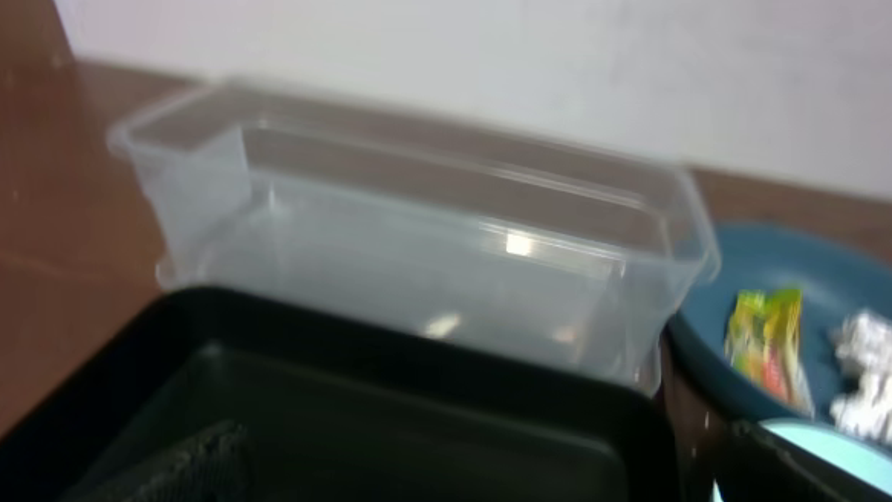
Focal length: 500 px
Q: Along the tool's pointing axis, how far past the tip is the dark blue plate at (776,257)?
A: 28.5 centimeters.
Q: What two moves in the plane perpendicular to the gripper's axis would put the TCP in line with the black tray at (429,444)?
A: Left: 2.7 centimeters and down: 11.9 centimeters.
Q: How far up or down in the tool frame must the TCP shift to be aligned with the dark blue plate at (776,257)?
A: Down: 8.9 centimeters.
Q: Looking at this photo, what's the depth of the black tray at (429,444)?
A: 25.5 centimeters.
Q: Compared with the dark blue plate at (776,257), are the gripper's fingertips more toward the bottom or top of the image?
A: Bottom.
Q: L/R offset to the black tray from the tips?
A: Left: 2.7 centimeters.
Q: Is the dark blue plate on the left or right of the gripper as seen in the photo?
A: Right.
